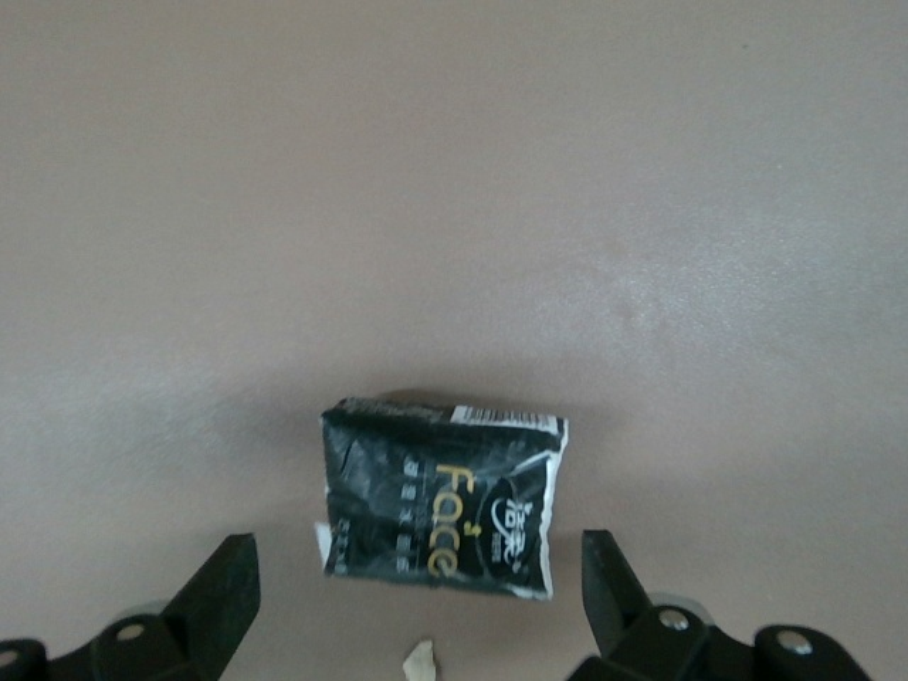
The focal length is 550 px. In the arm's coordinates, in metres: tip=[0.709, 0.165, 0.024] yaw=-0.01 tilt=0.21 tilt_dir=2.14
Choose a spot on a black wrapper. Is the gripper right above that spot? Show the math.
Black wrapper: at (441, 500)
Spot straight below the gripper: (421, 542)
Offset right in the image ~ 0.008 m
Offset up in the image ~ 0.014 m
Image right, in the arm's axes = (cos(yaw), sin(yaw)) = (cos(-0.01), sin(-0.01)) = (1.000, -0.010)
Image up, in the arm's axes = (-sin(yaw), cos(yaw)) = (0.010, 1.000)
Move = offset right * image right + offset up * image up = 0.008 * (1.000, -0.010) + 0.014 * (0.010, 1.000) = (0.008, 0.014) m
New position = tip + move = (0.709, 0.165) + (0.008, 0.014) = (0.717, 0.179) m
Distance to move = sqrt(0.008**2 + 0.014**2) = 0.016 m
Lined up (within 0.02 m)? 0.016 < 0.02, so yes
